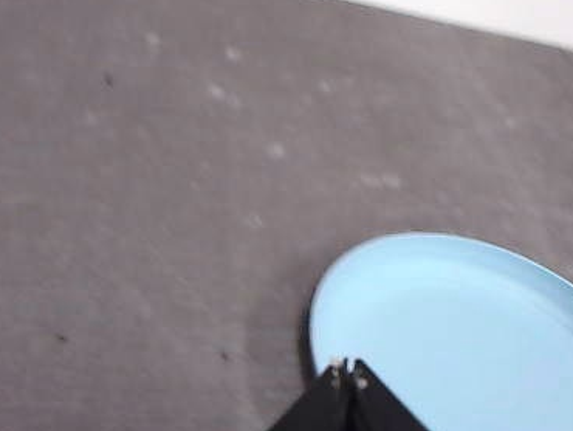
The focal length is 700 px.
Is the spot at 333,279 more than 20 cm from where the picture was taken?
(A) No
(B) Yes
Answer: (B) Yes
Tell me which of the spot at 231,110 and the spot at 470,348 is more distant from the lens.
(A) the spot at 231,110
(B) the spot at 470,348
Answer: (A) the spot at 231,110
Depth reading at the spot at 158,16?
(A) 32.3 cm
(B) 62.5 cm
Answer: (B) 62.5 cm
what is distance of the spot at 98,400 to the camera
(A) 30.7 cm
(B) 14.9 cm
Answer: (A) 30.7 cm
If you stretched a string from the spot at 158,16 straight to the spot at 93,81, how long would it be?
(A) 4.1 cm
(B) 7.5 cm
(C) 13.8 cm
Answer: (C) 13.8 cm
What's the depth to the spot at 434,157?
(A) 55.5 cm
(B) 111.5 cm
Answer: (A) 55.5 cm
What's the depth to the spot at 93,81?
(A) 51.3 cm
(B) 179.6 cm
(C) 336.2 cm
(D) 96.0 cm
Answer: (A) 51.3 cm
